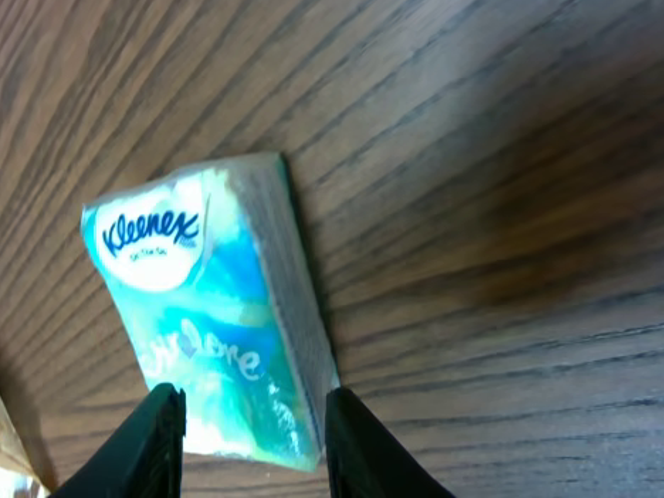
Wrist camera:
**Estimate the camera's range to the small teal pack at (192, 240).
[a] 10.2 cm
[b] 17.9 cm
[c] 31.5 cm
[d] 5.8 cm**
a

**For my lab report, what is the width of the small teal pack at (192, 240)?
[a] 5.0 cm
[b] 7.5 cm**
a

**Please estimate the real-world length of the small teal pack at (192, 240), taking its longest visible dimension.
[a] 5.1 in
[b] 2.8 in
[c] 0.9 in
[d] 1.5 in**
b

